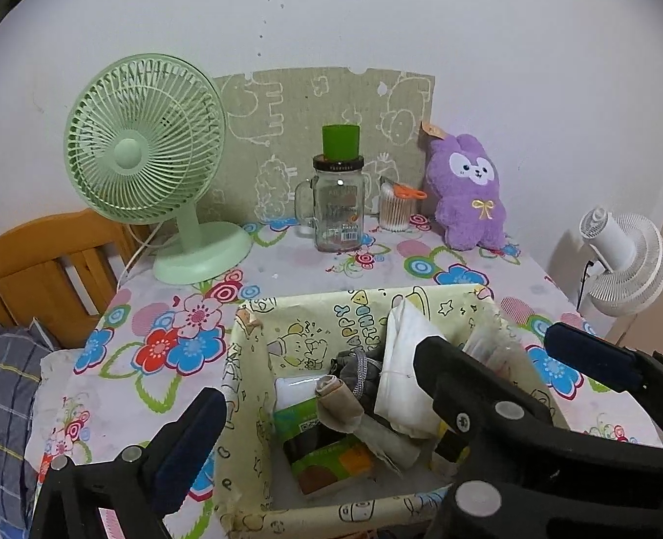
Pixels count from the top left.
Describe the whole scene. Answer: A table with a colorful flowered cover stands against a pale wall, with a fabric-lined bin of assorted items in front. Several other things sit on the table, including a glass jar and a plush toy. Dark gripper parts show at the bottom and right of the view.
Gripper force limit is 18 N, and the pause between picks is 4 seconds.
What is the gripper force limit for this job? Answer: The gripper force limit is 18 N.
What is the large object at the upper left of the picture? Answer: It is a light green electric fan.
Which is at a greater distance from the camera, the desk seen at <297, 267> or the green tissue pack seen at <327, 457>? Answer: the desk
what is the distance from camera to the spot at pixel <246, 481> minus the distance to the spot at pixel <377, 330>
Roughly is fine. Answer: -11cm
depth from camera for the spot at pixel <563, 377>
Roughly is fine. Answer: 25cm
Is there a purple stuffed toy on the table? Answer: Yes, a purple plush toy is sitting on the table.
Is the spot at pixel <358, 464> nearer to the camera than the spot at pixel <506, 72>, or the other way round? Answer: the spot at pixel <358, 464>
